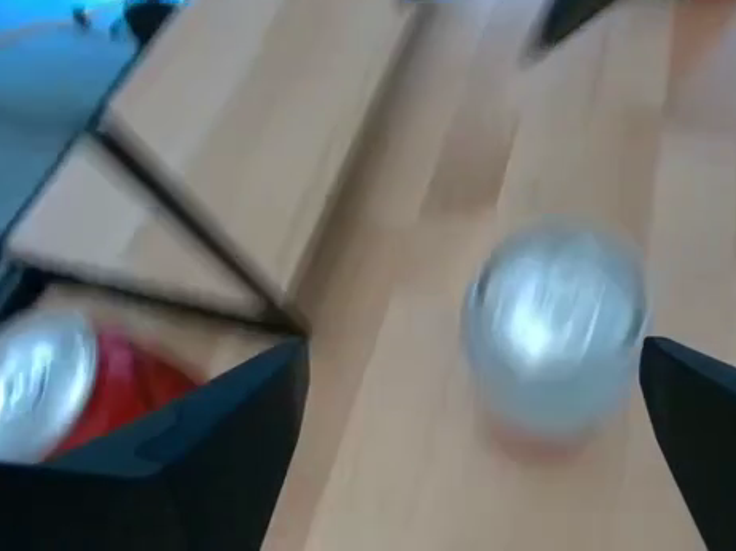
[INFO] range to the can near (555, 332) from gripper tips: 2.3 inches
